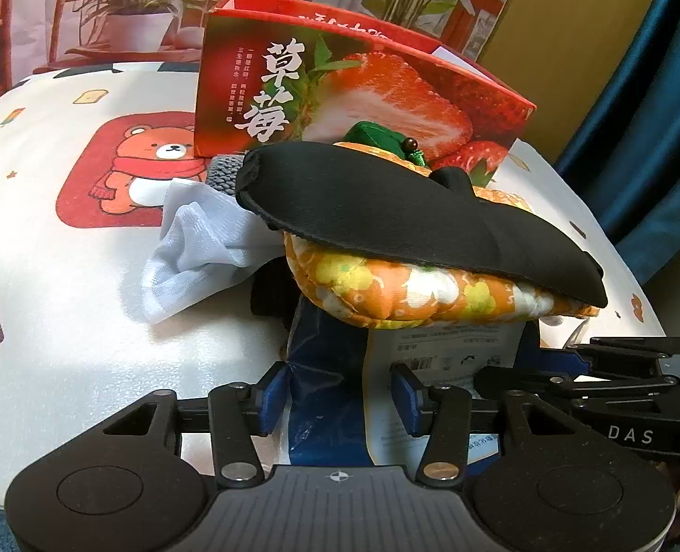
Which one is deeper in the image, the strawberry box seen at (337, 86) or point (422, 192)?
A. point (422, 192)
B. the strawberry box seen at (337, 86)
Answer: B
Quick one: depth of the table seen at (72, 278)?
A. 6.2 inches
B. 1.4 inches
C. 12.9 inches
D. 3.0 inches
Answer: A
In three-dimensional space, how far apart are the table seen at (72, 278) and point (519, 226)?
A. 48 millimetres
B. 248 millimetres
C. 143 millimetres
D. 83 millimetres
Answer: B
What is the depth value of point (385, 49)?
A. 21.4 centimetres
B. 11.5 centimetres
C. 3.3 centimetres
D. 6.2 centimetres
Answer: A
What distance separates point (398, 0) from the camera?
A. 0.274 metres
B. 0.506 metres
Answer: B
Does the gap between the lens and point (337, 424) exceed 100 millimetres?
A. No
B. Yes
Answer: B
